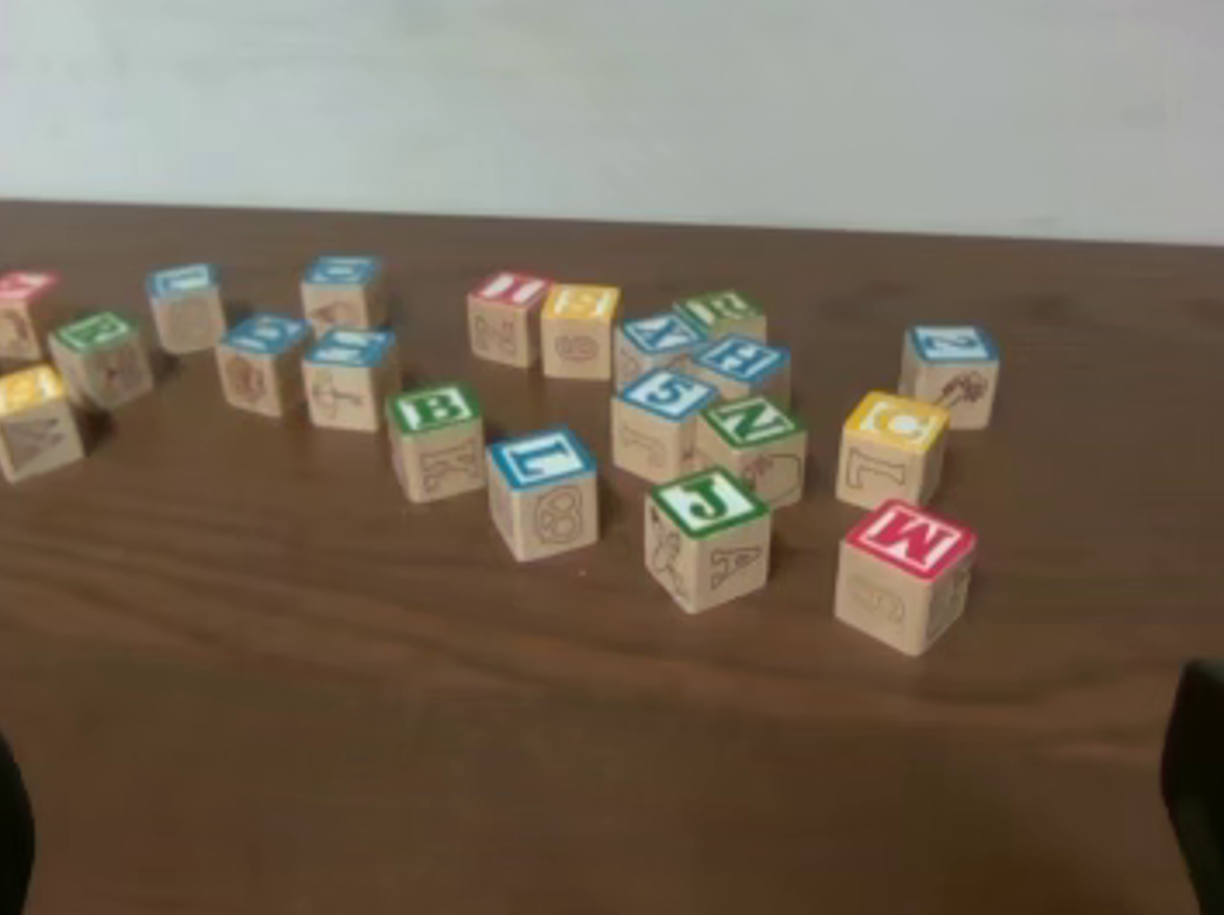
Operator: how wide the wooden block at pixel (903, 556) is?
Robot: 1.6 in
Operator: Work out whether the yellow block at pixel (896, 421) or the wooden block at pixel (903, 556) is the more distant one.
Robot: The yellow block is the farther one.
